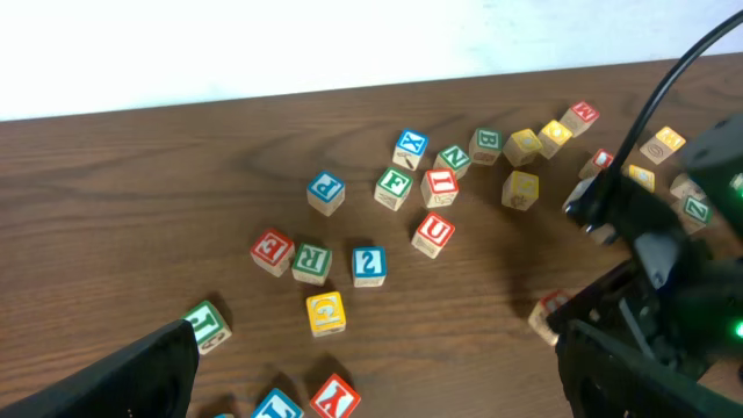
Question: the red-edged block @ [272, 251] less than 50 cm from the end effector fingertips
a) Yes
b) No
Answer: a

